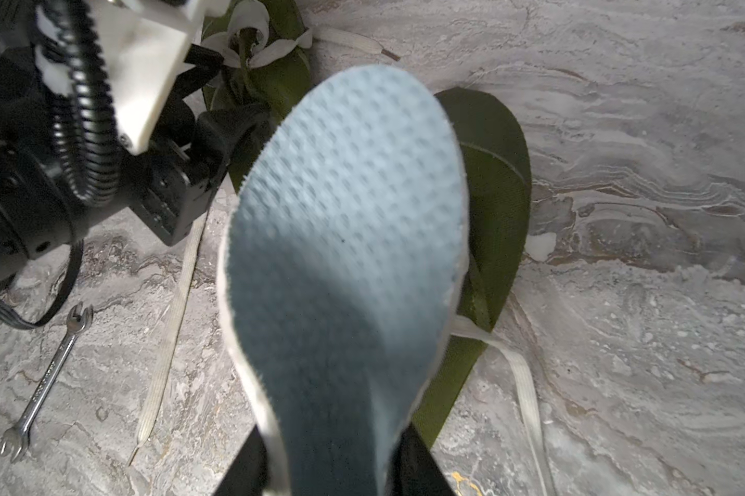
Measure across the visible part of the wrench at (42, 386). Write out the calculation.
True span ~ 14.5 cm
Edge pixels: (7, 456), (80, 312)
Span in pixels = sqrt((80 - 7)**2 + (456 - 312)**2) = 161 px
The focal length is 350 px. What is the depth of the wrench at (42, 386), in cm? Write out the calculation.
Distance = focal length * true span / span in pixels = 350 * 14.5 / 161 = 31.5 cm
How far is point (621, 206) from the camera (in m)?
0.21
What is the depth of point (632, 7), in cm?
23.9
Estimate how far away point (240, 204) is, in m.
0.09
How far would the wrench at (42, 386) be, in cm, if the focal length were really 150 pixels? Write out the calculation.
Distance = focal length * true span / span in pixels = 150 * 14.5 / 161 = 13.5 cm
